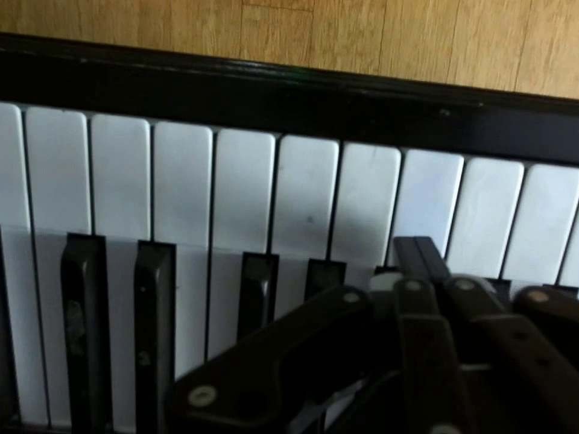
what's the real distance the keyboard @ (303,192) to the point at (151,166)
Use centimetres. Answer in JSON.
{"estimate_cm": 5.9}
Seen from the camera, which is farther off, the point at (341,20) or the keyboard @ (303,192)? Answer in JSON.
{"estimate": "point at (341,20)"}
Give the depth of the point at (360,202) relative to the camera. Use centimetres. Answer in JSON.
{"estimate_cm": 17.0}
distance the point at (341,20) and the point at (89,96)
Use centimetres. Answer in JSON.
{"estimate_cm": 74.3}
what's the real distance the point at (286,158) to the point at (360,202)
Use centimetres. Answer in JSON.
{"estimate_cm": 3.3}
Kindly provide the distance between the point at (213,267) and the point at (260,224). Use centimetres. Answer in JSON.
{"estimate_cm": 2.7}
